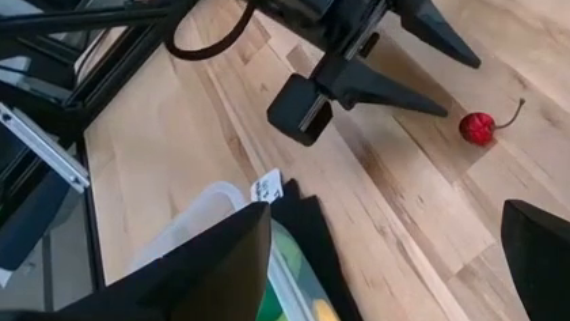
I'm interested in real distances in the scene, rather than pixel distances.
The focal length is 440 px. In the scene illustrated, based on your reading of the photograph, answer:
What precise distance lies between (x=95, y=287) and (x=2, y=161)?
38.0cm

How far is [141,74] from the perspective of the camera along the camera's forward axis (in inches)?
24.83

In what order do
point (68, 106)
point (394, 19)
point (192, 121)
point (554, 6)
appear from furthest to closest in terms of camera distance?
point (68, 106) → point (192, 121) → point (394, 19) → point (554, 6)

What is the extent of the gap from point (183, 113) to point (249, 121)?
0.115 meters

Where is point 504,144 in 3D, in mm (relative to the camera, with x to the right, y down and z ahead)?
(145, -10, 274)

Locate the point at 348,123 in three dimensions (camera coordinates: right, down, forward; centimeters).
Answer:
(5.4, -3.1, 36.6)

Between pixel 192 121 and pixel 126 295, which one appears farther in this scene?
pixel 192 121

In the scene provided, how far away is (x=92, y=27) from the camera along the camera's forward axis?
581 millimetres

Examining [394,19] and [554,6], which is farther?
[394,19]

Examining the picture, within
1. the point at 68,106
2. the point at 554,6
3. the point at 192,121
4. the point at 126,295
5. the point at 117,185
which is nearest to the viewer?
the point at 126,295

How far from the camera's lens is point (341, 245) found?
330mm

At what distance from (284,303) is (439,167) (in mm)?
141

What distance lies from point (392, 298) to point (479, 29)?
207 millimetres

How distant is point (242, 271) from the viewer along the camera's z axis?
89 mm

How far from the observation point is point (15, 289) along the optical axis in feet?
8.165

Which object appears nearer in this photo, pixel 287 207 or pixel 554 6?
pixel 554 6

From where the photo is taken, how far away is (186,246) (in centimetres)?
8.4

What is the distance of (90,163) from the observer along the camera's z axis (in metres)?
0.633

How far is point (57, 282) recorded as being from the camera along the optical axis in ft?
7.375

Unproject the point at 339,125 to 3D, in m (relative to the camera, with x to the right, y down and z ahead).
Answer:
(0.047, -0.029, 0.371)

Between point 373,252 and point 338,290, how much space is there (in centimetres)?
3.7

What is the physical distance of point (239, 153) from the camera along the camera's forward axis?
44.3cm

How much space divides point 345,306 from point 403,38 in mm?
217
